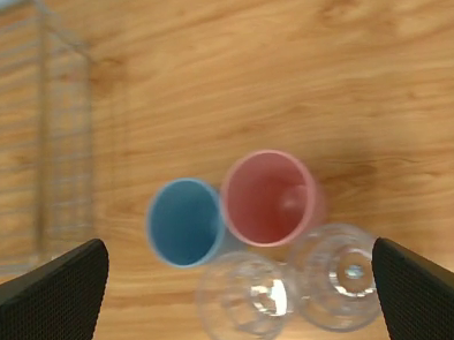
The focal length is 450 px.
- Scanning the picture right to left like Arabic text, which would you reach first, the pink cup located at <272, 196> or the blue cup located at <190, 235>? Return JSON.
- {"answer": "the pink cup"}
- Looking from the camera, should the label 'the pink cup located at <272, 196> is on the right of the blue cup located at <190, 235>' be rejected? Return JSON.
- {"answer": "no"}
